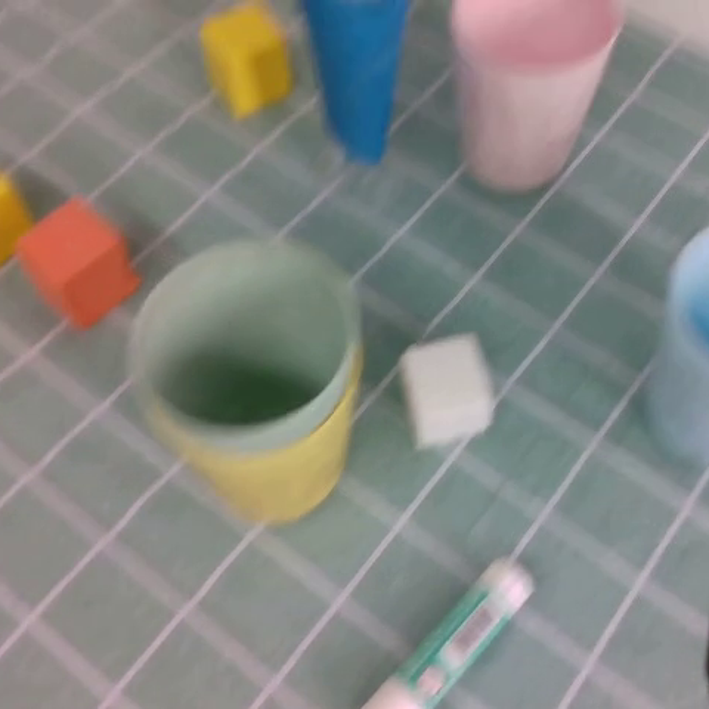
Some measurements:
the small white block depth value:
428 mm.
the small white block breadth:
43 mm.
